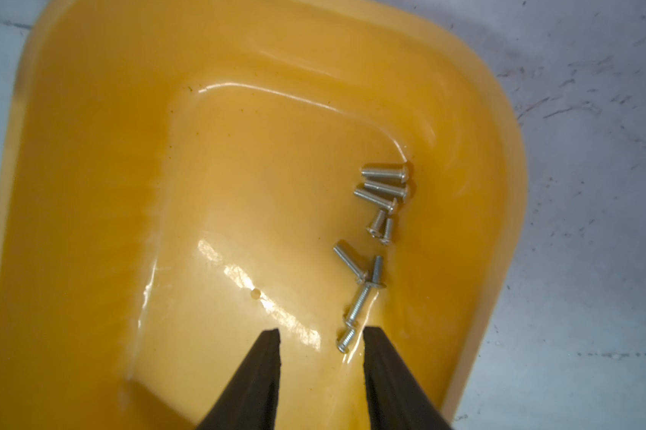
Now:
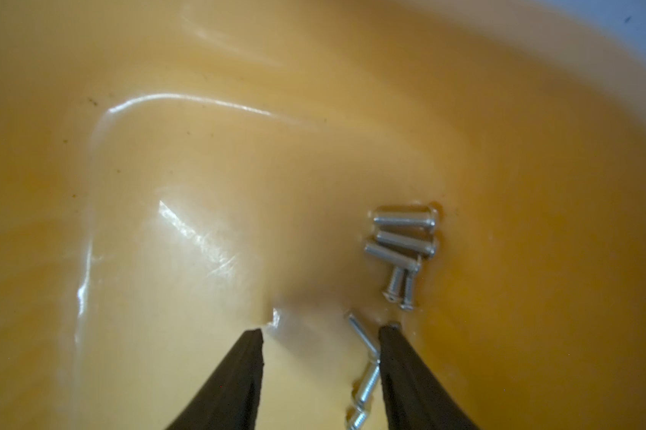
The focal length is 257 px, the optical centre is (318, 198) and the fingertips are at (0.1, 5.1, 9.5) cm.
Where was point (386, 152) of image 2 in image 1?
[367, 124]
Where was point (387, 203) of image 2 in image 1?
[372, 161]
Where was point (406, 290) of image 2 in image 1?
[386, 228]
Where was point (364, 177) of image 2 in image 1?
[354, 142]
